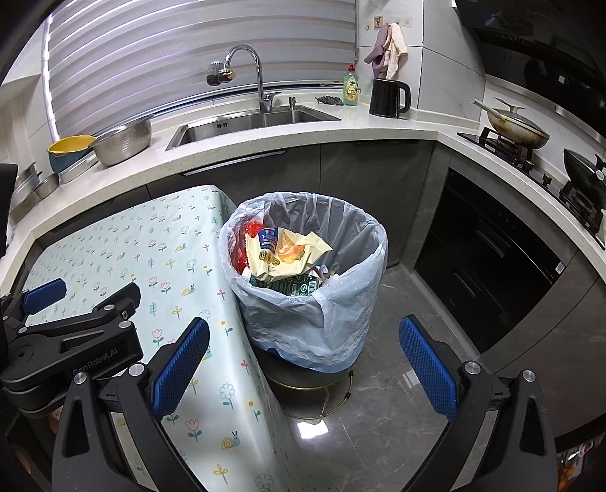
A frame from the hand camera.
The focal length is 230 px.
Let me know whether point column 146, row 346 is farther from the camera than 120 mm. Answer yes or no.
yes
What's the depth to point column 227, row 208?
526 mm
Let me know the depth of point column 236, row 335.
240 mm
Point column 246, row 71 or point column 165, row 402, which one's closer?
point column 165, row 402
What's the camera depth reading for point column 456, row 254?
850 mm
